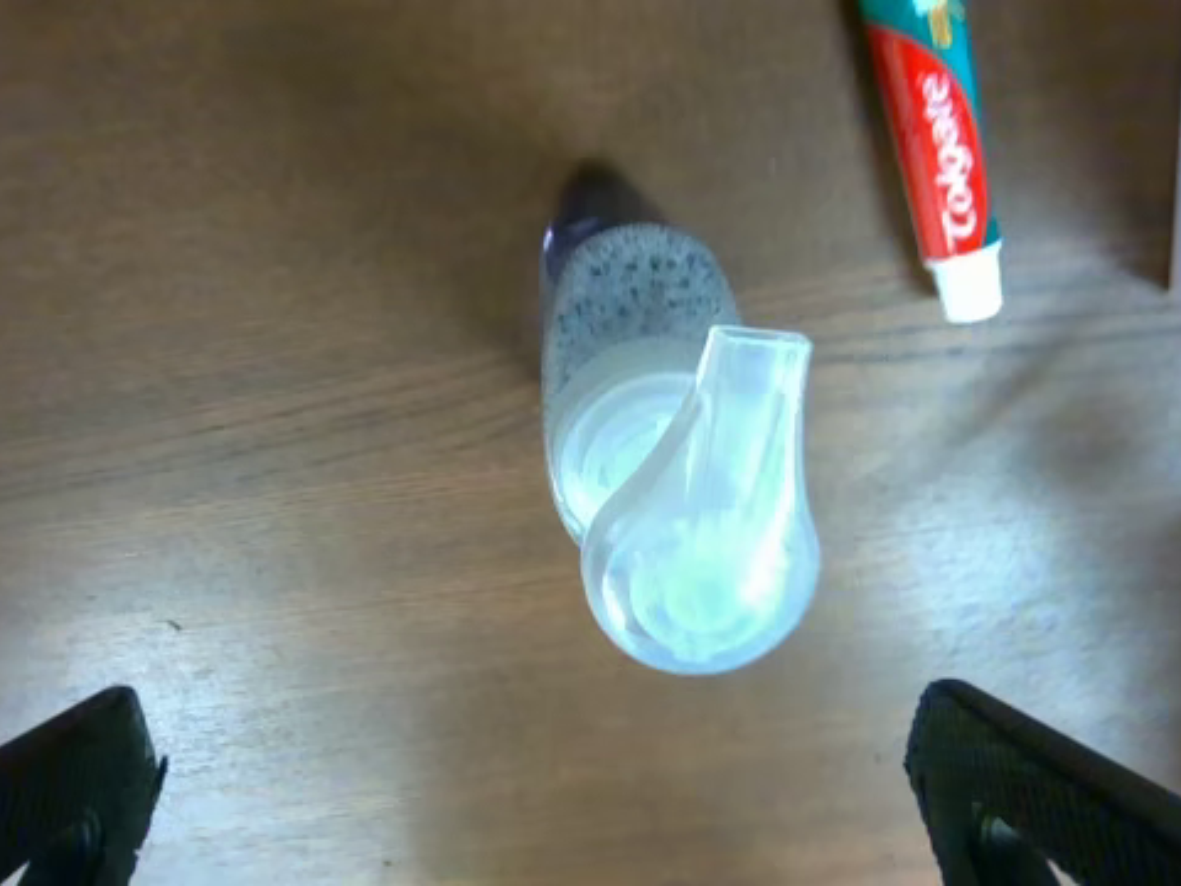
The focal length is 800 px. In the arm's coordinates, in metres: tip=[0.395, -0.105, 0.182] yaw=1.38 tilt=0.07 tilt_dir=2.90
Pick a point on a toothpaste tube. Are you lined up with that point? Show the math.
Toothpaste tube: pixel (918, 38)
Where the gripper would land: (536, 473)
Gap right in the picture ≈ 0.106 m
Gap up in the picture ≈ 0.090 m
Picture right, in the arm's axes = (cos(yaw), sin(yaw)) = (cos(1.38), sin(1.38)) = (0.190, 0.982)
Picture up, in the arm's axes = (-sin(yaw), cos(yaw)) = (-0.982, 0.190)
Move = gap right * picture right + gap up * picture up = 0.106 * (0.190, 0.982) + 0.090 * (-0.982, 0.190) = (-0.068, 0.121) m
New position = tip + move = (0.395, -0.105) + (-0.068, 0.121) = (0.327, 0.016) m
Distance to move = sqrt((-0.068)^2 + 0.121^2) = 0.139 m
Lined up (within 0.02 m)? 0.139 >= 0.02, so no
